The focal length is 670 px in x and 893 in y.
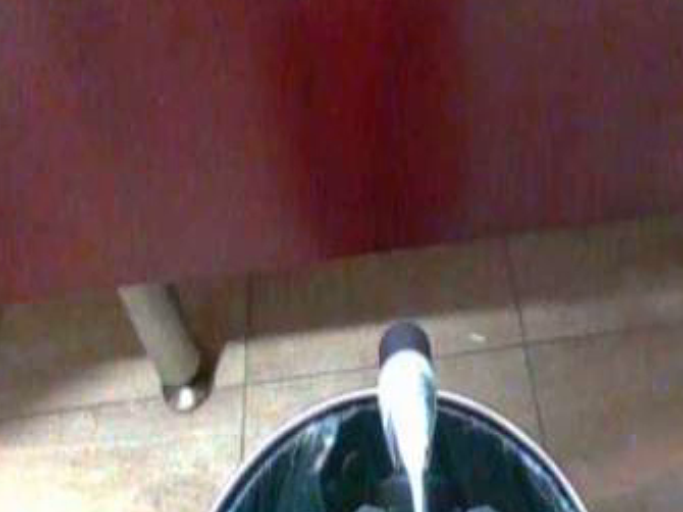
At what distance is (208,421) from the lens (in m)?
0.757

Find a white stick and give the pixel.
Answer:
(406, 415)

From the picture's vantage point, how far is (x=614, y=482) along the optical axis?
658 mm

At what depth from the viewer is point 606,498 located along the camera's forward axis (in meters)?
0.652

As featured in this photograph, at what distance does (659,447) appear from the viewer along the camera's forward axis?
0.668 metres

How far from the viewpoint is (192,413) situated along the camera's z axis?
2.509 ft

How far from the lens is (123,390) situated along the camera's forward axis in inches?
31.10

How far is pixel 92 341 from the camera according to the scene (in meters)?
0.827

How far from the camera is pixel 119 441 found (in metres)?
0.757

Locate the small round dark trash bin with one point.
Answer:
(257, 486)
